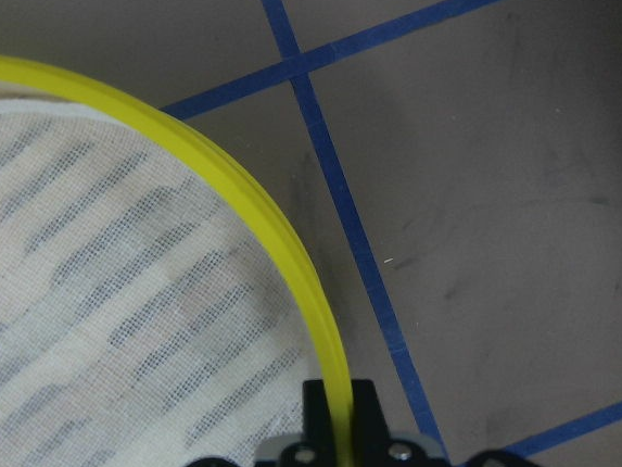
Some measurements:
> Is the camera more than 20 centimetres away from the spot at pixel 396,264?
Yes
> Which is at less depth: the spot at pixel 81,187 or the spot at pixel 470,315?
The spot at pixel 81,187
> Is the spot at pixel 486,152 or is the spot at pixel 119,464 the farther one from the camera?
The spot at pixel 486,152
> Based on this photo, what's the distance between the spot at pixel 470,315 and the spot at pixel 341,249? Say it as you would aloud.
Eight centimetres
